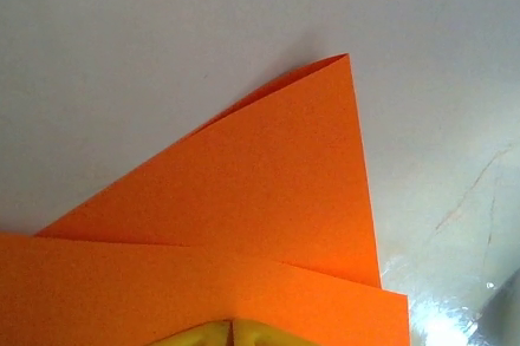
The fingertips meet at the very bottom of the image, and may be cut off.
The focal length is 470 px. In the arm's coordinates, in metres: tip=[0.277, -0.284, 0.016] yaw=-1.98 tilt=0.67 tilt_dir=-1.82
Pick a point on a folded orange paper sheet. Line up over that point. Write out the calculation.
Folded orange paper sheet: at (254, 196)
Where the gripper would land: (224, 342)
Gap right in the image ~ 0.005 m
Gap up in the image ~ 0.032 m
Image right, in the arm's axes = (cos(yaw), sin(yaw)) = (cos(-1.98), sin(-1.98)) = (-0.398, -0.917)
Image up, in the arm's axes = (-sin(yaw), cos(yaw)) = (0.917, -0.398)
Move = gap right * image right + gap up * image up = 0.005 * (-0.398, -0.917) + 0.032 * (0.917, -0.398) = (0.027, -0.017) m
New position = tip + move = (0.277, -0.284) + (0.027, -0.017) = (0.304, -0.301) m
Length of the move = sqrt(0.027**2 + (-0.017)**2) = 0.032 m
Lined up before moving (within 0.02 m)? 0.032 >= 0.02, so no
